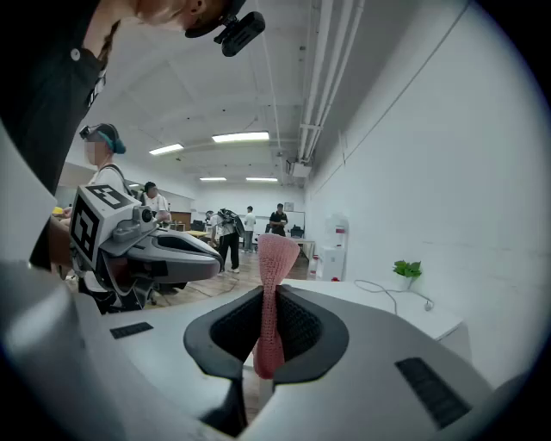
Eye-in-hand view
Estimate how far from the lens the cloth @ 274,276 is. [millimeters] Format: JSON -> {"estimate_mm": 105}
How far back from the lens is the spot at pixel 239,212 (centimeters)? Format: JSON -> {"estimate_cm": 525.3}
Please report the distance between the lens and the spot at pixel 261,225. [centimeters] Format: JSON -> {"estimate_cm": 520.0}
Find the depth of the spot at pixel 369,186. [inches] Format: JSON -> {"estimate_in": 46.4}
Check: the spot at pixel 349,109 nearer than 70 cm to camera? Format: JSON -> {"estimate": false}
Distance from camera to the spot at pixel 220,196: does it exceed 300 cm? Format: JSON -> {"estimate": true}
